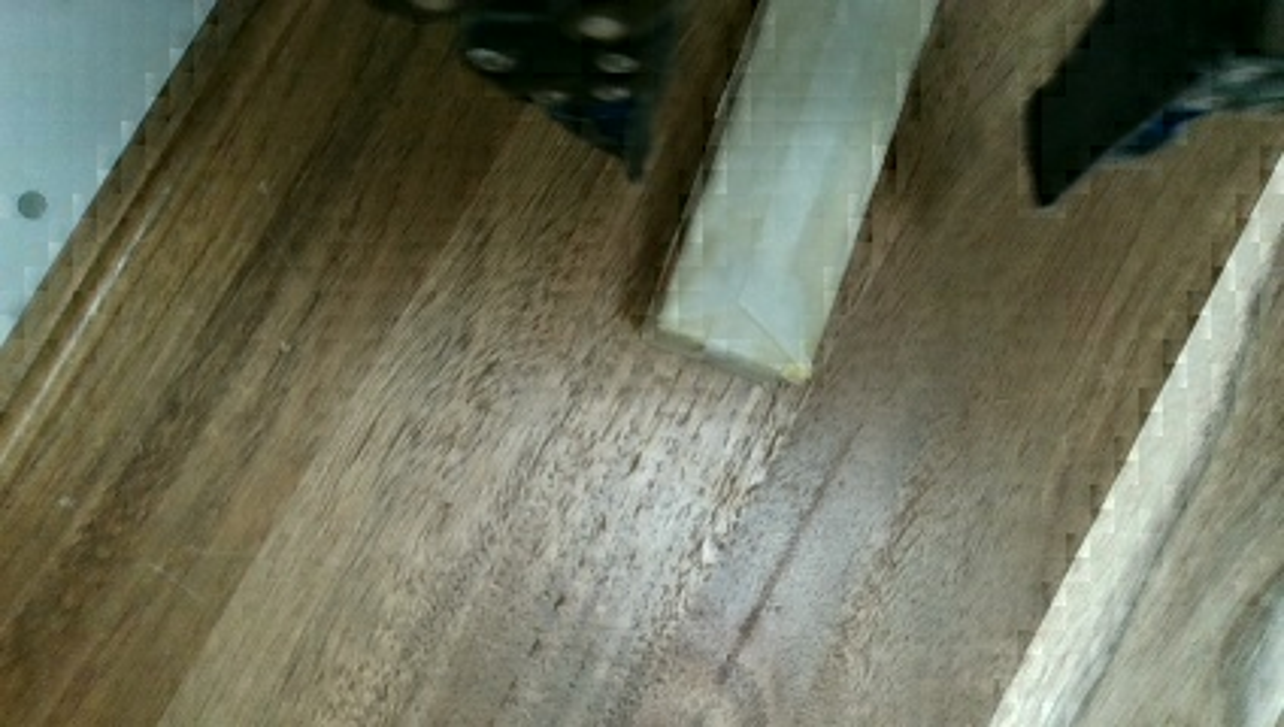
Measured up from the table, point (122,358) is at 0.000 meters.
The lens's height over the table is 0.209 meters.
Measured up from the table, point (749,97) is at 0.024 meters.
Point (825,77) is 0.025 meters above the table.
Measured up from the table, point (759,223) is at 0.026 meters.
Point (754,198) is 0.026 meters above the table.
